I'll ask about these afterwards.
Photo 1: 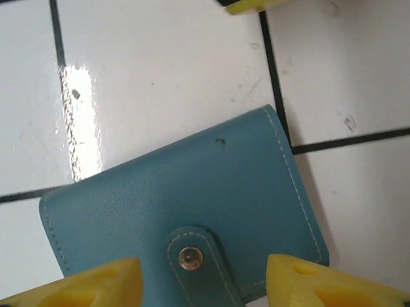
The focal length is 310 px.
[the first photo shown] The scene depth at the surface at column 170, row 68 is 15 centimetres.
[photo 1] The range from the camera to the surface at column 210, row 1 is 15 centimetres.
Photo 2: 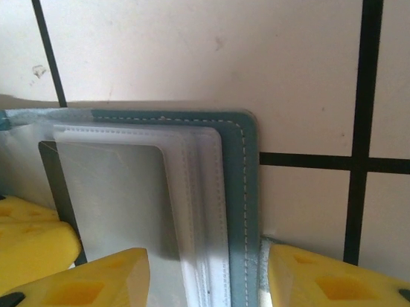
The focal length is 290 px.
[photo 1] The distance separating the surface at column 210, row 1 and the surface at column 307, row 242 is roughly 12 centimetres.
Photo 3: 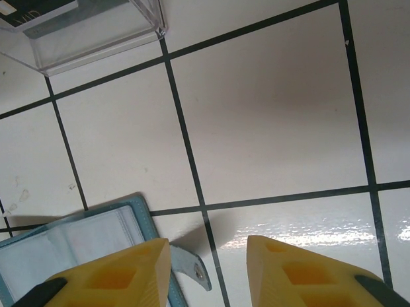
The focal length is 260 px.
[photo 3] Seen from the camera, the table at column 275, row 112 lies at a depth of 15 centimetres.
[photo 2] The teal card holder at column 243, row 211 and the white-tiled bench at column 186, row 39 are 5 centimetres apart.
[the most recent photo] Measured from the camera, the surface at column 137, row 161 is 18 centimetres away.
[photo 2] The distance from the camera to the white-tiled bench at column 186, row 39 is 8 centimetres.
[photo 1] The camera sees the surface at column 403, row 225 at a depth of 14 centimetres.
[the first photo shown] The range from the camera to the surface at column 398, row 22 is 15 centimetres.
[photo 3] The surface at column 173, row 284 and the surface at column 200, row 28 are 18 centimetres apart.
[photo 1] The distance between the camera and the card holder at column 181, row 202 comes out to 12 centimetres.
